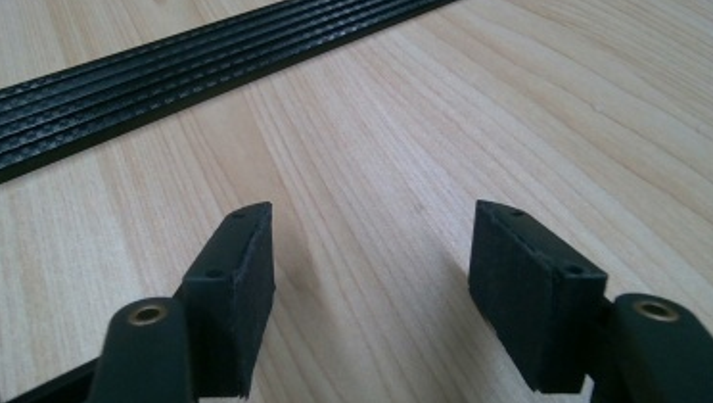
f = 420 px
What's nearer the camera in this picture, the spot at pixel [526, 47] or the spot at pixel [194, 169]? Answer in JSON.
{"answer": "spot at pixel [194, 169]"}
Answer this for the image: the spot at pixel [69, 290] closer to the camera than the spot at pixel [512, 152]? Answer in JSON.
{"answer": true}
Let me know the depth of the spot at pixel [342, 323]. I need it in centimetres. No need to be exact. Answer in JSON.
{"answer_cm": 10}
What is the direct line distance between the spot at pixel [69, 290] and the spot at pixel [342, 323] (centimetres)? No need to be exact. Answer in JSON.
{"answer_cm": 7}
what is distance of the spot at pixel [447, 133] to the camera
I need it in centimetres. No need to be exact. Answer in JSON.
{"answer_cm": 14}
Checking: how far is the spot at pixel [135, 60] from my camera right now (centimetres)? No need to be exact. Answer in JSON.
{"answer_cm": 14}
